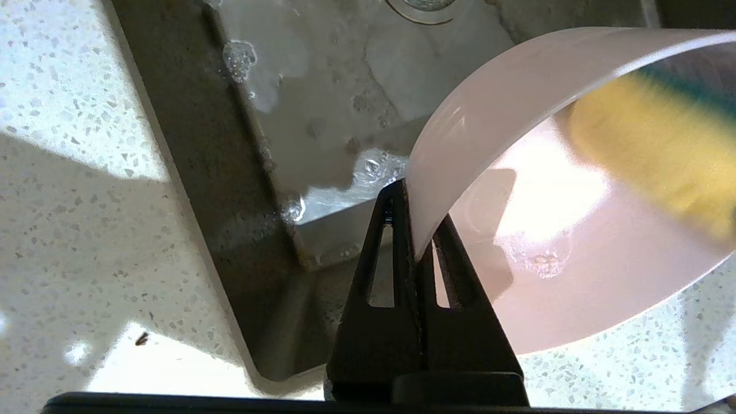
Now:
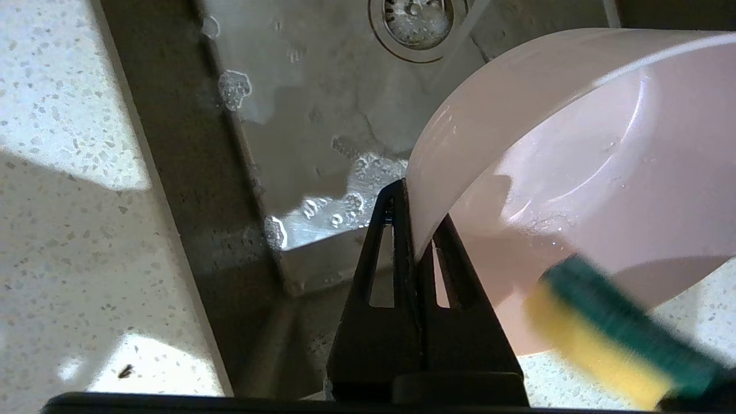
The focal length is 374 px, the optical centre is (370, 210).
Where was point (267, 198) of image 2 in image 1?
[278, 173]
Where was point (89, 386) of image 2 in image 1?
[107, 354]
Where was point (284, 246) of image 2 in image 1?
[298, 220]
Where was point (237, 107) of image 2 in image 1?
[243, 78]
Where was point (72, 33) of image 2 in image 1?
out of view
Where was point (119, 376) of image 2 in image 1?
[136, 343]
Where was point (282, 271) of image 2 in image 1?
[296, 245]
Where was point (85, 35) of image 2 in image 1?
out of view
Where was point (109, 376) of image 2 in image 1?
[126, 343]
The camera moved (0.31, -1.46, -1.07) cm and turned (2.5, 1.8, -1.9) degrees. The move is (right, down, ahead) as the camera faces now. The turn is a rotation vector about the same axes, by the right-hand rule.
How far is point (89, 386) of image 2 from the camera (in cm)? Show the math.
In image 1: (107, 354)
Lens distortion: small
With the camera's turn undone = (107, 354) rotated by (-2.5, -1.8, 1.9) degrees = (79, 367)
Shift in y = 367 - 386 = -19 px
Pixels from centre = 367 - 210 = 157 px
Depth = (focal length · move down - pixels from centre · move ahead) / shift = (374 · (-1.46) - 157 · (-1.07)) / (-19) = (-546.04 - (-167.99)) / (-19) = -378.05 / (-19) = 19.9 cm
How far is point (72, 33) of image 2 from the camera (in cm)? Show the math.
In image 1: out of view, so can't triangulate
Depth by eye ≈ 18.9 cm
